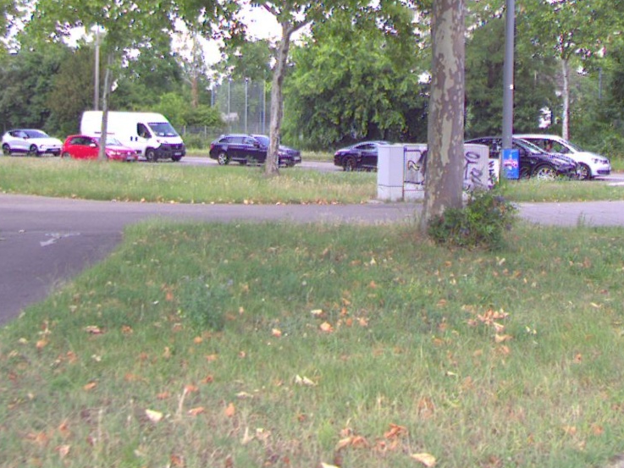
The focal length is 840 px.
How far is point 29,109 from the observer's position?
77.8m

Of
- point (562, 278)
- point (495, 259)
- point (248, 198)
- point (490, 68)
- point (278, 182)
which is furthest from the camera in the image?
point (490, 68)

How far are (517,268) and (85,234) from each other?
669cm

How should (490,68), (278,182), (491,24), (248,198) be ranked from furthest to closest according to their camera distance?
(490,68) → (491,24) → (278,182) → (248,198)

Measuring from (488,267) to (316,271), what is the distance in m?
1.78

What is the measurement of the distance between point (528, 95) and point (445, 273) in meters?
45.3

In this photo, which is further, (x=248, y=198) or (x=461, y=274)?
(x=248, y=198)

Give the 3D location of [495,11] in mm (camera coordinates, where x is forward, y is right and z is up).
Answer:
(55005, 12170, 14202)

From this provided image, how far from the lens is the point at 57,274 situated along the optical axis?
8071 mm

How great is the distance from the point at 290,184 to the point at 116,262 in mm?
14445

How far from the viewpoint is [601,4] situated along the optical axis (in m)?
42.0

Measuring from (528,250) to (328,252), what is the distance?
7.74 ft

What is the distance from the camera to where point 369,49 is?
53775mm

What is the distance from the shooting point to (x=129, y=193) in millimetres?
19915

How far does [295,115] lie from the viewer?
54859mm

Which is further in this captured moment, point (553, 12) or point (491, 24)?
point (491, 24)

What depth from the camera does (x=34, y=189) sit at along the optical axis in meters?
21.0

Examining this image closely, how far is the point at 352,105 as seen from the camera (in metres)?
52.8

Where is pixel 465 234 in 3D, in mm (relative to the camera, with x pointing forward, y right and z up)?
(9939, 1781, 5)

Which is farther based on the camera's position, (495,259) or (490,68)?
(490,68)

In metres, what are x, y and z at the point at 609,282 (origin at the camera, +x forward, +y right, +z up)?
(8.22, 2.82, -0.43)

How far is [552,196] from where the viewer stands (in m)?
22.1

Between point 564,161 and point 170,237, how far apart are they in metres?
20.2
